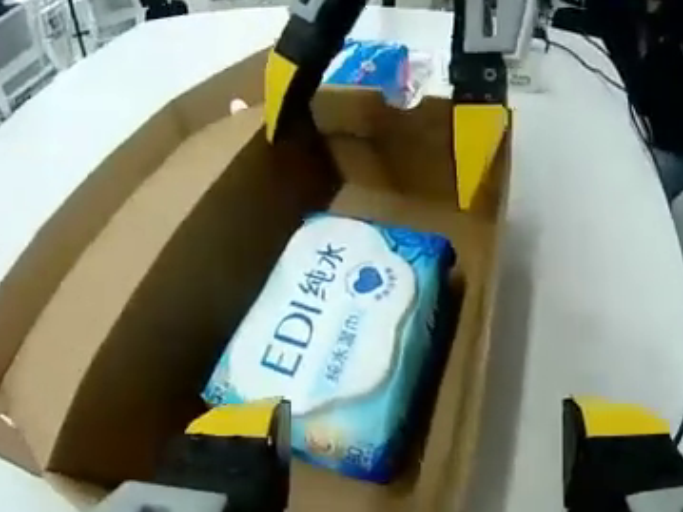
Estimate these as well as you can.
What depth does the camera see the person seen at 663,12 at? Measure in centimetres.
50.7 cm
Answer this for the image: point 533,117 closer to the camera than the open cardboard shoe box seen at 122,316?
no
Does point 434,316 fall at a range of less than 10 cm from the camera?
no
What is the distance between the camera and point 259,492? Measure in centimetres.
7.2 cm
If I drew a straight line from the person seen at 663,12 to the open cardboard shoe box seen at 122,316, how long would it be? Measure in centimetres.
96.8 cm
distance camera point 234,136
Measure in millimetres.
257 mm
